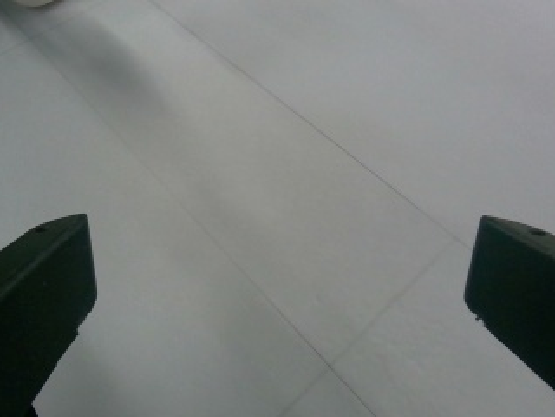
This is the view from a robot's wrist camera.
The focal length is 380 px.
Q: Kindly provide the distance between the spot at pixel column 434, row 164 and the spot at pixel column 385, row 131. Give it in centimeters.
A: roughly 3.4 centimeters
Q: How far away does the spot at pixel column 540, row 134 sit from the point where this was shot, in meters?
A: It's 0.235 meters away.
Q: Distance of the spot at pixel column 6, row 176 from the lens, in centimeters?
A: 21.2 centimeters from the camera.
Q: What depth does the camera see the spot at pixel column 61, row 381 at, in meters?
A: I'd estimate 0.162 meters.
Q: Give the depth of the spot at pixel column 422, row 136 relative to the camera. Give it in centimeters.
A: Maybe 23.3 centimeters.
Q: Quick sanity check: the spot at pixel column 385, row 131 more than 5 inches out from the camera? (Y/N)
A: Y
